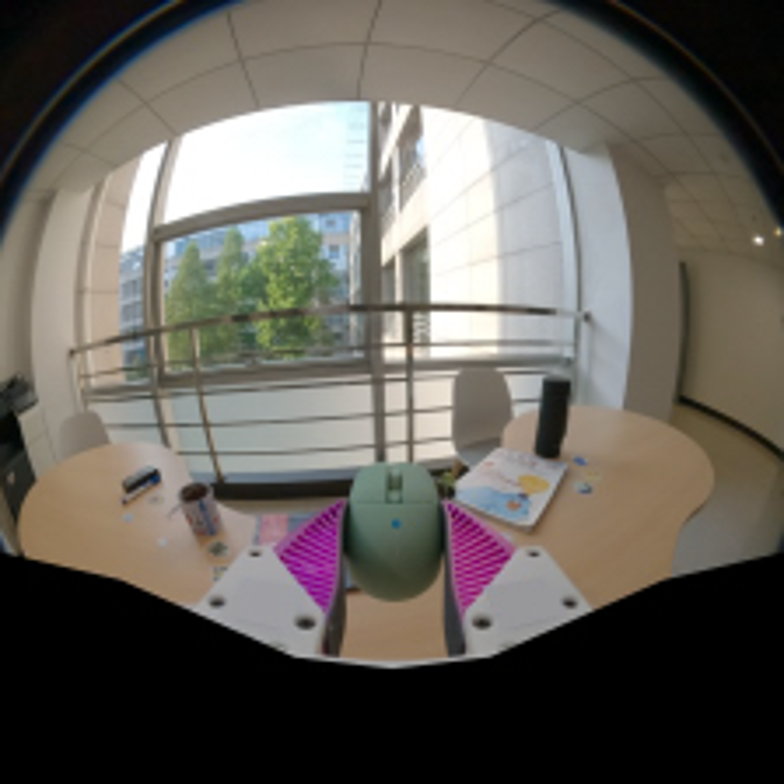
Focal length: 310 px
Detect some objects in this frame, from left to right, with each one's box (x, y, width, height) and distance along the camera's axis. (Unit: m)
- patterned cup: [178, 483, 42, 53]; 0.434 m
- white chair: [452, 368, 62, 98]; 1.501 m
- white illustrated book: [455, 448, 112, 80]; 0.602 m
- black cylindrical speaker: [536, 374, 34, 84]; 0.700 m

